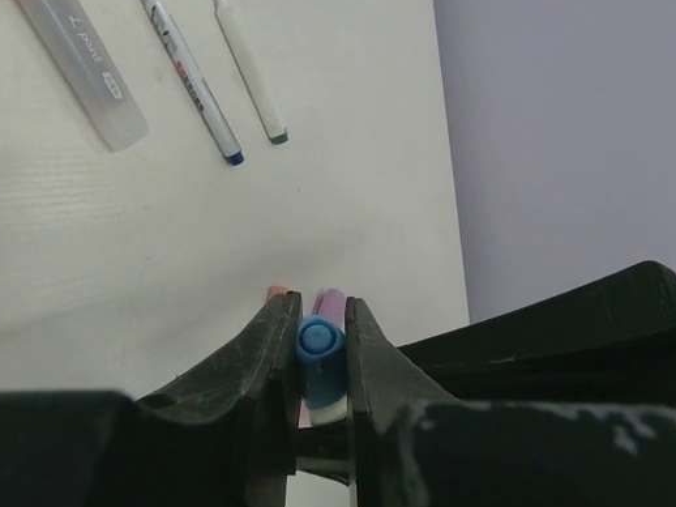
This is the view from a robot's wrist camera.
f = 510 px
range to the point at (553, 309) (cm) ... 16
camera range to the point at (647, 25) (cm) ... 61
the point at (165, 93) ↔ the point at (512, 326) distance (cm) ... 22
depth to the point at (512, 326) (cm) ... 16
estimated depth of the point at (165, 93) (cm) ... 28
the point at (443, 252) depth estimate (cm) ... 66
